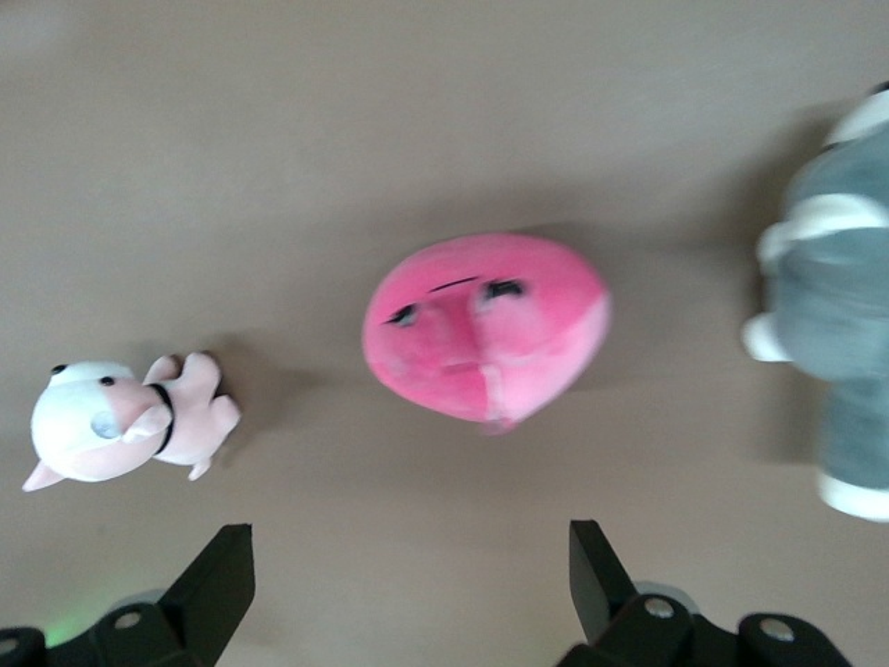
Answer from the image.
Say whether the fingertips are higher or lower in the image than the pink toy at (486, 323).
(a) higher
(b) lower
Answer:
(b)
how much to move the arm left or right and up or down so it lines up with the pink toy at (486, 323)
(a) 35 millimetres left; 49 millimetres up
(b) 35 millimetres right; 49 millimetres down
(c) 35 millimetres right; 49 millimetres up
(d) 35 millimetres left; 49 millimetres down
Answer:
(c)
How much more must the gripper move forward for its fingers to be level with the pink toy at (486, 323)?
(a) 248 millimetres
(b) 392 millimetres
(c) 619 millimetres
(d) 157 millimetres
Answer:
(d)
